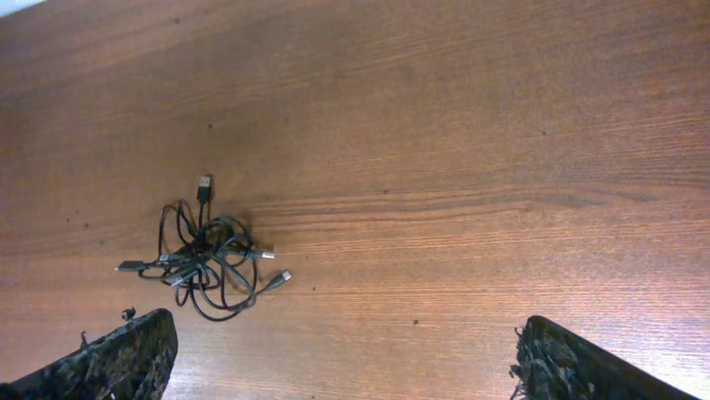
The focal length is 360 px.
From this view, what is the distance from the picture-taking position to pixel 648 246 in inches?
12.00

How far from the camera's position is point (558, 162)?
1.094 feet

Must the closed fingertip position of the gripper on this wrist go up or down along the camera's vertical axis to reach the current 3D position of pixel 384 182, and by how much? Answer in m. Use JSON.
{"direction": "up", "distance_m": 0.052}

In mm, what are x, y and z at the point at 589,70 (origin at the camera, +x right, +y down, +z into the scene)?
(223, -120, 334)

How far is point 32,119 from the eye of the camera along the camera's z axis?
1.884 ft

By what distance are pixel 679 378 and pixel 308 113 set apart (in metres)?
0.419

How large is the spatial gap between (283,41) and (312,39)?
3.9 cm

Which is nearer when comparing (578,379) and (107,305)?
(578,379)

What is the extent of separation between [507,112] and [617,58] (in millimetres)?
105

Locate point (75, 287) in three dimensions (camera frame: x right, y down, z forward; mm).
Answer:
(-388, 124, 502)

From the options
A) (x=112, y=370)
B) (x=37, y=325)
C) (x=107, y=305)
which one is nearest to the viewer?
(x=112, y=370)

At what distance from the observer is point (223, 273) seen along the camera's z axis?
0.422 metres

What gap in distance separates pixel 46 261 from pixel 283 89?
44.1 centimetres

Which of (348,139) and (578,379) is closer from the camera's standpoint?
(578,379)

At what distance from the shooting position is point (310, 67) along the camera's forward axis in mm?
427

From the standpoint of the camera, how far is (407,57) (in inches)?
15.40

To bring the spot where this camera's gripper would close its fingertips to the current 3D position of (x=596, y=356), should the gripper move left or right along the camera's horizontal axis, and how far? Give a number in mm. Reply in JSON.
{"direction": "right", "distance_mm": 48}

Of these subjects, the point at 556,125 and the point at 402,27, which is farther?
the point at 402,27

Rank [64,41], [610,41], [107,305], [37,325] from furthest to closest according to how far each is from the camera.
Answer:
[64,41]
[37,325]
[107,305]
[610,41]

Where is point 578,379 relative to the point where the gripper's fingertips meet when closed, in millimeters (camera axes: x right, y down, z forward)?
(46, 2, -23)

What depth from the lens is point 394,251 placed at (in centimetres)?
37.1

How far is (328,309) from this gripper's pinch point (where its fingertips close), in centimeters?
30.3

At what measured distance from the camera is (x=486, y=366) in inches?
13.08

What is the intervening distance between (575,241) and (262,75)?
38.8 centimetres

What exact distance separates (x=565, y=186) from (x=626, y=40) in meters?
0.145

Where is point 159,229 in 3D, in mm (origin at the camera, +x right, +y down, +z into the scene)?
(-252, 40, 468)

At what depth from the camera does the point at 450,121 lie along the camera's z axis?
36.9 centimetres
